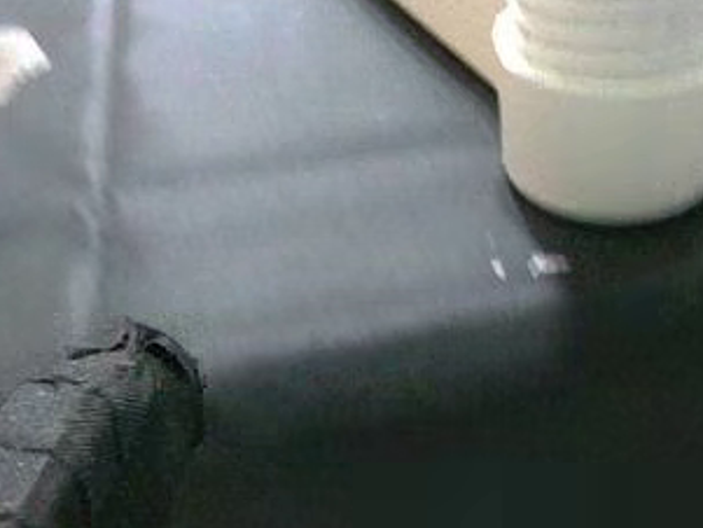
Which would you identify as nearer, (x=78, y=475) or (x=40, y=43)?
(x=78, y=475)

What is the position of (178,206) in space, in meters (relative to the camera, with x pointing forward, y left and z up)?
(0.227, 0.040, 0.013)

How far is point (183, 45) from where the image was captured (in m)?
0.30

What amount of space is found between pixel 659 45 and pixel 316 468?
0.345 feet

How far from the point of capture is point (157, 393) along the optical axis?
0.299 ft

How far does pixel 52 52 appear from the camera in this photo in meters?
0.31

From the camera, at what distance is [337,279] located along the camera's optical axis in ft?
0.64

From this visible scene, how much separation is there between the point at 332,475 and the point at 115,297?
0.06m

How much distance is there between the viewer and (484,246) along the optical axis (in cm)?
19.8

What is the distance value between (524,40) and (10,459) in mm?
154

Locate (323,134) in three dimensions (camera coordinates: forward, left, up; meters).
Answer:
(0.248, 0.007, 0.034)

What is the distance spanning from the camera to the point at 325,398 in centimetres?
17.5

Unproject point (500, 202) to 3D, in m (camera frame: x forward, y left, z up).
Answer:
(0.212, -0.034, 0.014)

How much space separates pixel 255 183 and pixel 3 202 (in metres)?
0.06

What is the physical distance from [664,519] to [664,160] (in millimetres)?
77

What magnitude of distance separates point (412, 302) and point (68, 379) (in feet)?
0.35

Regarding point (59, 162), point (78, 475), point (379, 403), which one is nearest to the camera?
point (78, 475)

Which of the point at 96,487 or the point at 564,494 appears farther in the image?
the point at 564,494

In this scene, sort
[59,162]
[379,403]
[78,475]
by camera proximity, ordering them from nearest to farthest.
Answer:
[78,475] → [379,403] → [59,162]

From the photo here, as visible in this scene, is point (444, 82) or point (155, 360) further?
point (444, 82)

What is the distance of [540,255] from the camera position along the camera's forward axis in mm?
193

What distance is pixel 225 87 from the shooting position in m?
0.28

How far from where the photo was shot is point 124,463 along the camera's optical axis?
83 mm
